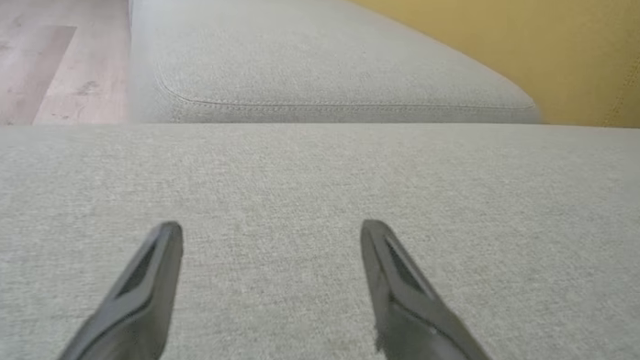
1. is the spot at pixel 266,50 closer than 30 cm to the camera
no
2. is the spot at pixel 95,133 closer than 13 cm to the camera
no
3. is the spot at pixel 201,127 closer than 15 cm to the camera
no
